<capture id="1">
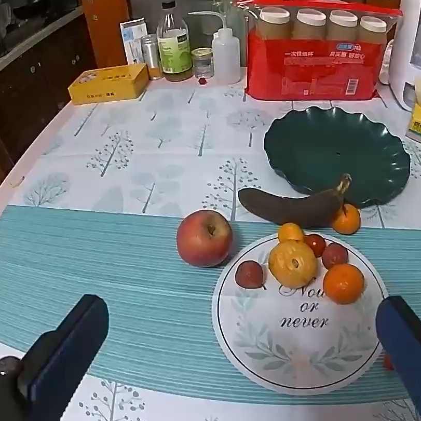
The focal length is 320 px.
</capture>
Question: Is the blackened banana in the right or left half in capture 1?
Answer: right

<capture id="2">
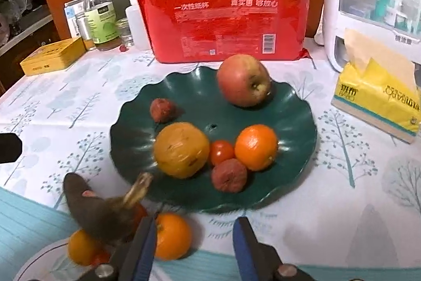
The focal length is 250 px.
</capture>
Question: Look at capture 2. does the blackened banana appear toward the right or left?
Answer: left

